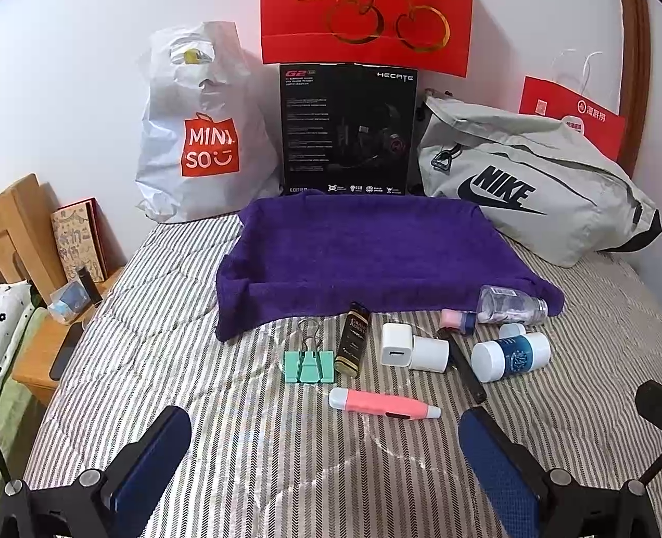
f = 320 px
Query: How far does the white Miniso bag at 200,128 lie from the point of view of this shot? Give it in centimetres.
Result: 39.2 centimetres
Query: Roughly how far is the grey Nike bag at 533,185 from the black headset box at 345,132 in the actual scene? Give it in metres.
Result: 0.294 metres
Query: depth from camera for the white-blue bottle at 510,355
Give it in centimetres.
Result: 23.4 centimetres
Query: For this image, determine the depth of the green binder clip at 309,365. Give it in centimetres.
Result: 25.4 centimetres
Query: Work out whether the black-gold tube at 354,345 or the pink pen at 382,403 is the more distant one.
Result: The black-gold tube
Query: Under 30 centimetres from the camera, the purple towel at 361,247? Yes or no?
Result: No
